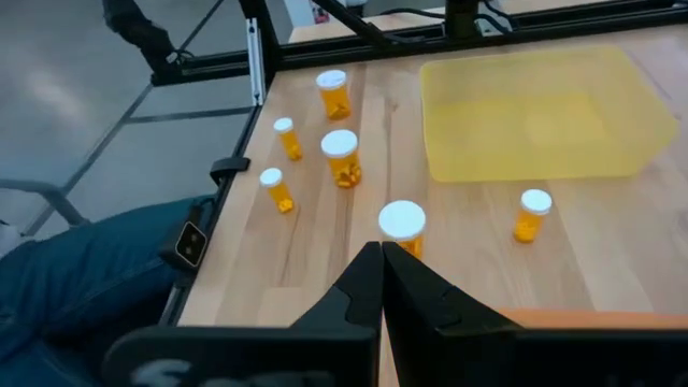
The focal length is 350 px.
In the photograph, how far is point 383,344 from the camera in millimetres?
330

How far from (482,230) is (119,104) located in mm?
2815

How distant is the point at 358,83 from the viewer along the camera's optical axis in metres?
0.620

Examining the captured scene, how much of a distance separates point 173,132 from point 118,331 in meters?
1.645

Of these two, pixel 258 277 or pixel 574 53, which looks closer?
pixel 258 277

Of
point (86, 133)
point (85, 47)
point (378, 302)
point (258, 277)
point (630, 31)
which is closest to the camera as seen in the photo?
point (378, 302)

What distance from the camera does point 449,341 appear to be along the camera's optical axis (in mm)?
53

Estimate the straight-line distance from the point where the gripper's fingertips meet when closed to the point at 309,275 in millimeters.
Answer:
296

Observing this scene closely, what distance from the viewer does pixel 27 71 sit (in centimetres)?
316.7

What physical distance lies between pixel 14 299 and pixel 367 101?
73.7 cm

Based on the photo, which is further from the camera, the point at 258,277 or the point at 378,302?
the point at 258,277

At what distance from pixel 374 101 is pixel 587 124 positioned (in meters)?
0.304

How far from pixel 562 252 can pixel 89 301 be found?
799 mm

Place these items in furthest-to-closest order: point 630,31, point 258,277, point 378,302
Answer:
1. point 630,31
2. point 258,277
3. point 378,302

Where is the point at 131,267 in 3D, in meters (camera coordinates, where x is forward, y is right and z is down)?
(0.673, -0.417, 0.140)

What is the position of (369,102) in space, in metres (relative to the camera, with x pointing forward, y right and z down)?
(0.576, 0.039, -0.153)

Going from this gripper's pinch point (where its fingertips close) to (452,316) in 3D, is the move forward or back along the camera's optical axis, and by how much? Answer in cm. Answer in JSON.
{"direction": "back", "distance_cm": 4.8}

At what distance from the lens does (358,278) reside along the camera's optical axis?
0.078m

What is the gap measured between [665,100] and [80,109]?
125.97 inches

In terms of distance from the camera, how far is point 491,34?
1.973ft

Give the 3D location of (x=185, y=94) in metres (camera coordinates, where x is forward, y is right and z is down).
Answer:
(2.404, -1.111, -0.702)

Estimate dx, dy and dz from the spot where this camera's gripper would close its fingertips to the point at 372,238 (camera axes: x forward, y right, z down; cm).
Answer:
(29.9, 2.1, 3.2)

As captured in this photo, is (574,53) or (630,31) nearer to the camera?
(574,53)

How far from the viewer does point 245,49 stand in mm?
731

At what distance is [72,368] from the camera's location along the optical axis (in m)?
0.625

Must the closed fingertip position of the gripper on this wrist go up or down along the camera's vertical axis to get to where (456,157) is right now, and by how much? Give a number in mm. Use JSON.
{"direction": "up", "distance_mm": 62}

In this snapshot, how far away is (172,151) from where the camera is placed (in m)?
1.982
